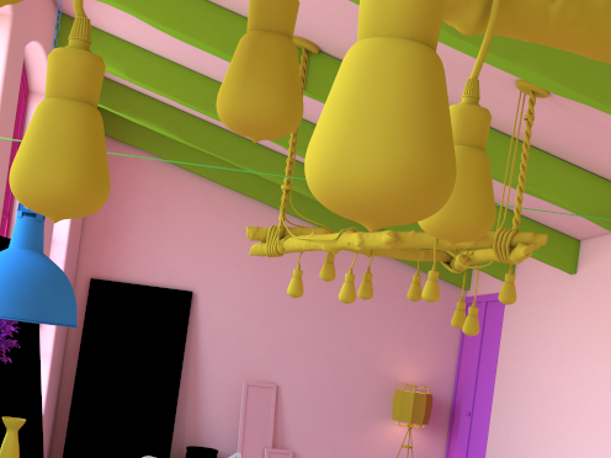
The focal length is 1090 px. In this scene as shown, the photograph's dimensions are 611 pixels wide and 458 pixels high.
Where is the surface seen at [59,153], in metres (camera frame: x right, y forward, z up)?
(-0.24, 1.10, 0.07)

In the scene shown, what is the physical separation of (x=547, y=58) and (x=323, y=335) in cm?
782

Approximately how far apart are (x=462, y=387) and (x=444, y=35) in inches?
310

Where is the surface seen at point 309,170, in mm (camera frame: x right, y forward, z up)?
(3, 721, 38)

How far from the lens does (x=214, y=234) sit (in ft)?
41.2

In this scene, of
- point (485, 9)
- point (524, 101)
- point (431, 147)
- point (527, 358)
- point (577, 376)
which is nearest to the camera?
point (431, 147)

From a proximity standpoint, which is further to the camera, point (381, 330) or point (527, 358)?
point (381, 330)

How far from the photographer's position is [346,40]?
660 centimetres

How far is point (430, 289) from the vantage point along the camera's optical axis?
5960mm

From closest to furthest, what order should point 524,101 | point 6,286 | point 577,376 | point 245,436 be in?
point 6,286 < point 524,101 < point 577,376 < point 245,436

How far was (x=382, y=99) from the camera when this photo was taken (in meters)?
0.70

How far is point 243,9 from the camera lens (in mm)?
6852

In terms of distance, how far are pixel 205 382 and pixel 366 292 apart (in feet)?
19.1

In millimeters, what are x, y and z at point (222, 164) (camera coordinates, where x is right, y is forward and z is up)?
(-938, 12491, 723)

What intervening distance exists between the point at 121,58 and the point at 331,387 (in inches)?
202

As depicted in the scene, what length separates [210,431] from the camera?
12325mm

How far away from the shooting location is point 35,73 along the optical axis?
29.2ft

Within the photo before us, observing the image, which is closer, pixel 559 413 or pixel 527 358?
pixel 559 413

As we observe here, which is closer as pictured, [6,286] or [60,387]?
[6,286]

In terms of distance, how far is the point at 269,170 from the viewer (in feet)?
35.4

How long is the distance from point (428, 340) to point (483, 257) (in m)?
6.48

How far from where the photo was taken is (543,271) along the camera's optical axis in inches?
394

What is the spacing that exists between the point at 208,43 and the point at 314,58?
67 cm
